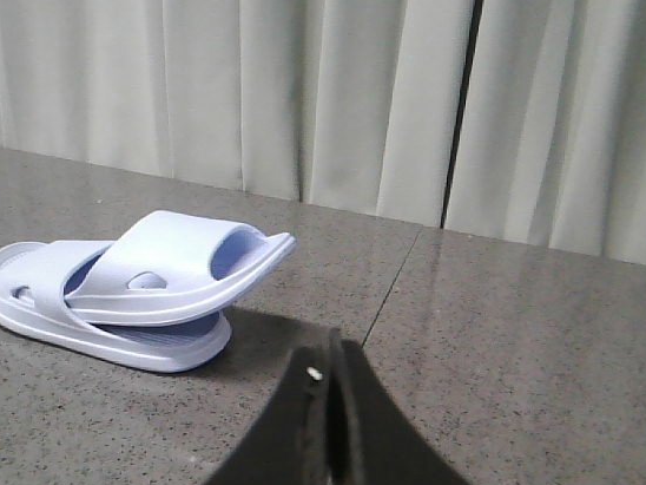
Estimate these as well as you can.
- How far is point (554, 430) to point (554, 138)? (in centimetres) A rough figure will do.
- About 40 cm.
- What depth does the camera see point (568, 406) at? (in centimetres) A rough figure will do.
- About 43 cm.
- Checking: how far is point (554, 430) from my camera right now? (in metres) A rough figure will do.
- About 0.41 m.
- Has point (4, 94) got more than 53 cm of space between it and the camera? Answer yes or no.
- Yes.
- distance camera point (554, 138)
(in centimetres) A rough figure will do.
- About 69 cm.
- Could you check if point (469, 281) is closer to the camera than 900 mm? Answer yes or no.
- Yes.
